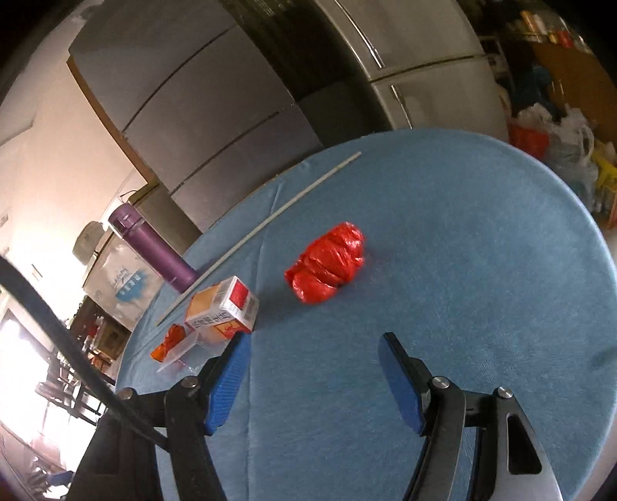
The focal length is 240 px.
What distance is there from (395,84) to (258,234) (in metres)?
0.635

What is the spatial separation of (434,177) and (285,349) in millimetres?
280

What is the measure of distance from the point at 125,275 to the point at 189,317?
123.7 cm

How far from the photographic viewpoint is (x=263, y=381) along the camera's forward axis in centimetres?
19.6

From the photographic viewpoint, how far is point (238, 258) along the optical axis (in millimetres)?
395

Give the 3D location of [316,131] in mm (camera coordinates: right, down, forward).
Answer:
(10, -440, 650)

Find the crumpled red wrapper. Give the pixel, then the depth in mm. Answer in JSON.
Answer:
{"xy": [328, 268], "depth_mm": 203}

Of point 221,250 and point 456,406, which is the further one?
point 221,250

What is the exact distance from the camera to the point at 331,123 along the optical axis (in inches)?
46.69

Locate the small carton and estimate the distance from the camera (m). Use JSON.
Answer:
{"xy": [224, 306], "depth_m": 0.226}

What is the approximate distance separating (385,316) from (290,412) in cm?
10.9

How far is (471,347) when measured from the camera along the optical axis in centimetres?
12.6

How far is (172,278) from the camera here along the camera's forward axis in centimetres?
42.4

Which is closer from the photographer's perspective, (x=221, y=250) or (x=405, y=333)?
(x=405, y=333)

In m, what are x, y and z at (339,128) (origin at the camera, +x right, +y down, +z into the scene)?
(0.160, -0.845, 1.207)

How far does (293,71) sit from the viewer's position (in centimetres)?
97.7

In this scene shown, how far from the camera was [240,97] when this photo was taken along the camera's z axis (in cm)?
54.3

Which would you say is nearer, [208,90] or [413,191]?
[413,191]

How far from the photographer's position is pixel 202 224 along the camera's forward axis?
840 millimetres
